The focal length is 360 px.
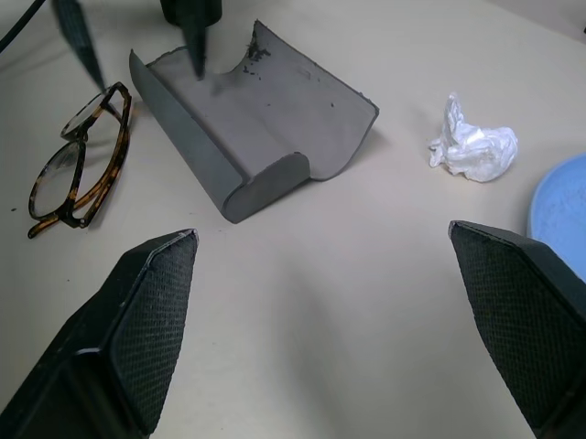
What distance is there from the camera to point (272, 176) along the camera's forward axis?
206 millimetres

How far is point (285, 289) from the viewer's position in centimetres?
18.4

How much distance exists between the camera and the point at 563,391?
59mm

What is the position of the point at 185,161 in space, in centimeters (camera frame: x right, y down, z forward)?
(-6.9, -3.9, 24.2)

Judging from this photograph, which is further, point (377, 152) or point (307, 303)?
point (377, 152)

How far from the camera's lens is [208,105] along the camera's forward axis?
27.5 centimetres

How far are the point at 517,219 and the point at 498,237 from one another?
0.544ft

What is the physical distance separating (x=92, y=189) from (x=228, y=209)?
90 mm

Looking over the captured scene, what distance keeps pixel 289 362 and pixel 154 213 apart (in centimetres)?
11.7

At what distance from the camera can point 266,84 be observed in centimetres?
29.6

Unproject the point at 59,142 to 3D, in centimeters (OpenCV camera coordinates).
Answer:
(-15.9, -5.4, 24.8)

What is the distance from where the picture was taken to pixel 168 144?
252mm

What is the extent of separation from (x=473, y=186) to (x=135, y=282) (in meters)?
0.23

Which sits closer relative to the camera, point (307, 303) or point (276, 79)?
point (307, 303)

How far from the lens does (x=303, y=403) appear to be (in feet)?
0.50

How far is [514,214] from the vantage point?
0.717 feet

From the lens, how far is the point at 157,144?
0.824 ft

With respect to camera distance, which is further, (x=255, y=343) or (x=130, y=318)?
(x=255, y=343)

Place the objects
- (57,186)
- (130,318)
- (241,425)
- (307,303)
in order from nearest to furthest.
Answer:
(130,318)
(241,425)
(307,303)
(57,186)

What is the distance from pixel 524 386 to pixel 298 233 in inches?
5.73

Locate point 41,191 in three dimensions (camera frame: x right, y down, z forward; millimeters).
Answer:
(-153, -17, 221)

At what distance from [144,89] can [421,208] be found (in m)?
0.20

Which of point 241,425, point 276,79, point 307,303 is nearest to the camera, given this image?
point 241,425
